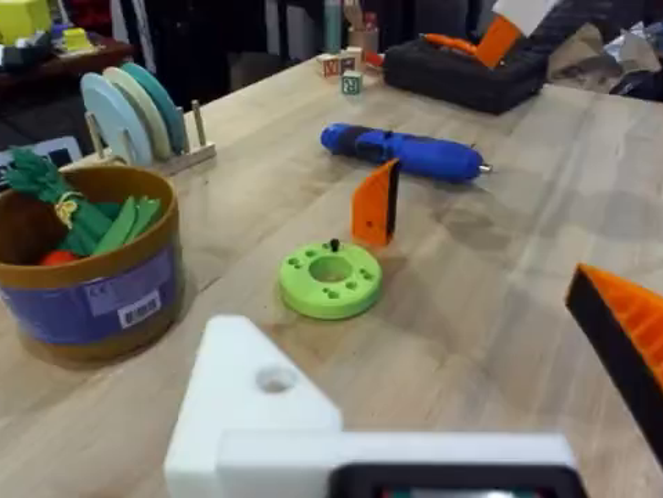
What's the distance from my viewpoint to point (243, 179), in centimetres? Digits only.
60.9
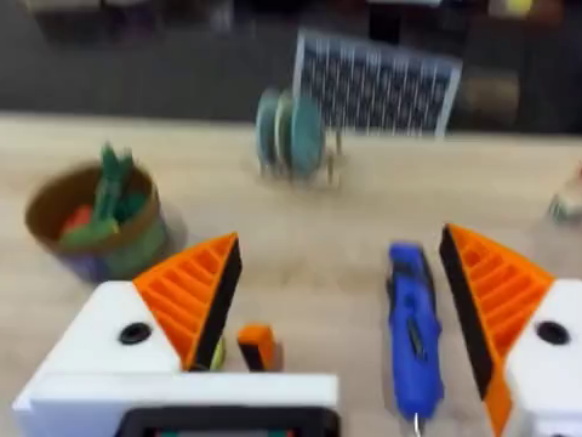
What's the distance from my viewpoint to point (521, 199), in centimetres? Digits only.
60.4
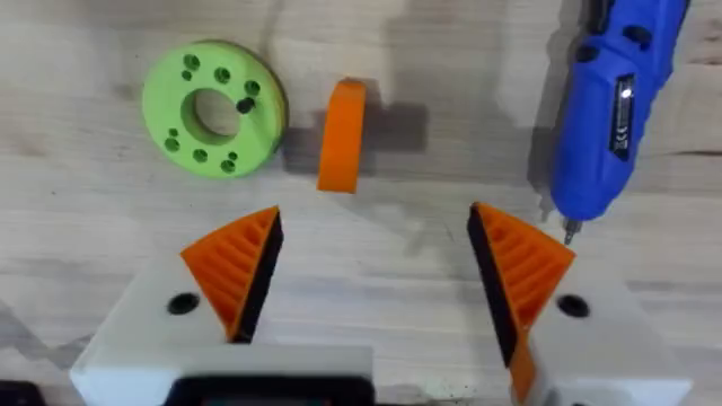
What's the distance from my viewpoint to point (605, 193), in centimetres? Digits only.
25.5
